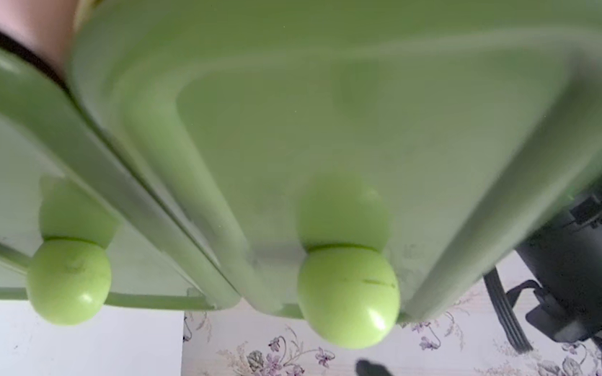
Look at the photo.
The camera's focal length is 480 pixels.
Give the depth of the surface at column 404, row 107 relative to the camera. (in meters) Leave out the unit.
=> 0.059
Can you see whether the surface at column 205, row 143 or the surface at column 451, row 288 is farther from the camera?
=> surface at column 451, row 288
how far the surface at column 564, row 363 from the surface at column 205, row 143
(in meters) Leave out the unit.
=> 0.792
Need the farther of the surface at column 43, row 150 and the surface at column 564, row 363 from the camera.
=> surface at column 564, row 363
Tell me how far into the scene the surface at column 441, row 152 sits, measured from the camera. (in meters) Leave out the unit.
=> 0.069
